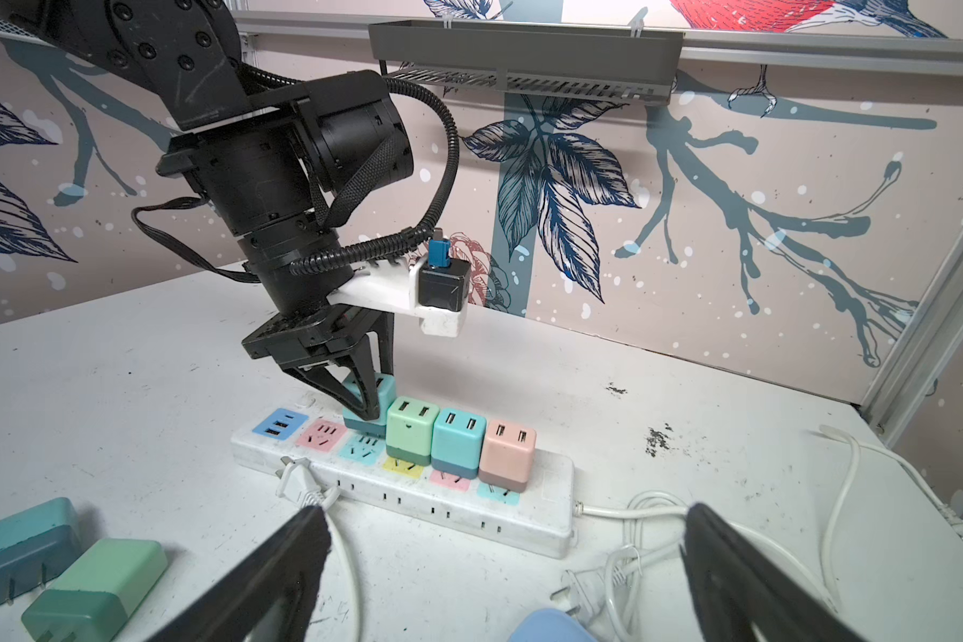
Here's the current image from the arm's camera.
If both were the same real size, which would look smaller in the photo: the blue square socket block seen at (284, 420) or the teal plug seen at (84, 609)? the blue square socket block
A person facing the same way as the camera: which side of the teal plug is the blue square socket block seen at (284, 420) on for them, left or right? right
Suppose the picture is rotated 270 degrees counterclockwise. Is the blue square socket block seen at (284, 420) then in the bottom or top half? top
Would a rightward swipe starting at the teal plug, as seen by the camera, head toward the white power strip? yes
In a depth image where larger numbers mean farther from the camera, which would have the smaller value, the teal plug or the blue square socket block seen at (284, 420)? the teal plug
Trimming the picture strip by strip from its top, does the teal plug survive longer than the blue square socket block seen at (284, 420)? yes
